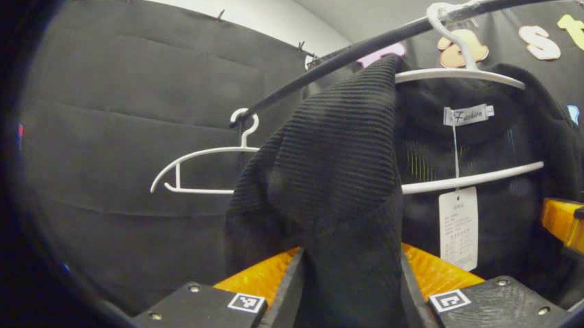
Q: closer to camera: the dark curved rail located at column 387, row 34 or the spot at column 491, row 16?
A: the dark curved rail located at column 387, row 34
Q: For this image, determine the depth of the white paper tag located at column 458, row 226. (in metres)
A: 0.132 metres
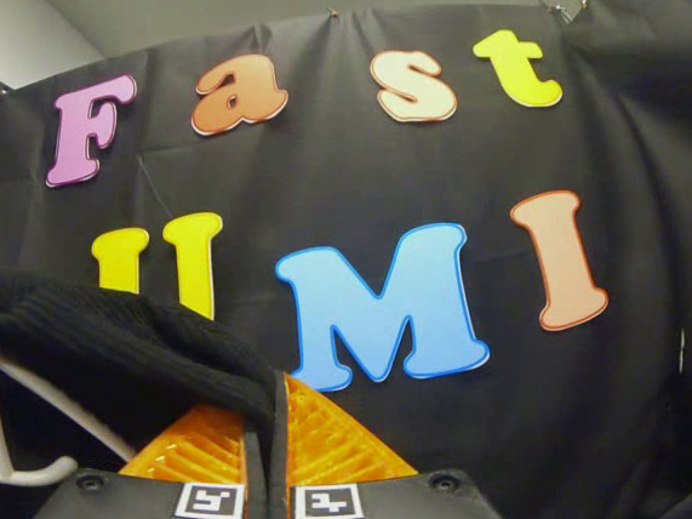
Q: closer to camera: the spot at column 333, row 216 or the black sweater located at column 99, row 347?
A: the black sweater located at column 99, row 347
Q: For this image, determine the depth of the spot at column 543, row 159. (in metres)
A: 0.667 metres
